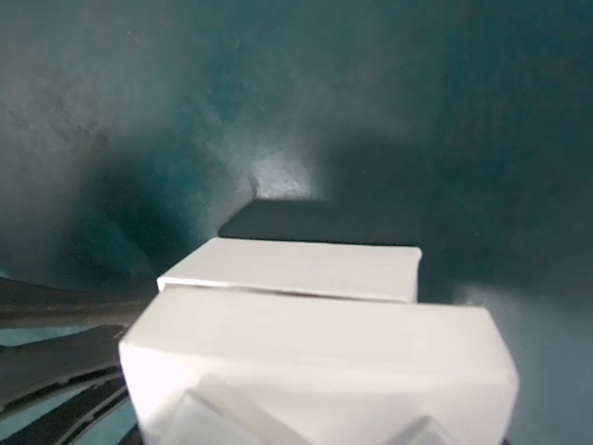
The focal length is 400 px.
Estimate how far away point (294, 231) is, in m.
0.136
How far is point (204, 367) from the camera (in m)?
0.068
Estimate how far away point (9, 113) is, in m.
0.160
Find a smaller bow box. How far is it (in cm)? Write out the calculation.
Pixel: (322, 399)
Opposite edges: (131, 398), (512, 410)
Size in pixels = √((512 - 131)² + (410 - 398)²) = 381 px
Actual size ≈ 6.5 cm
Distance from the camera = focal length · actual size / size in pixels = 400 · 6.5 / 381 = 6.8 cm
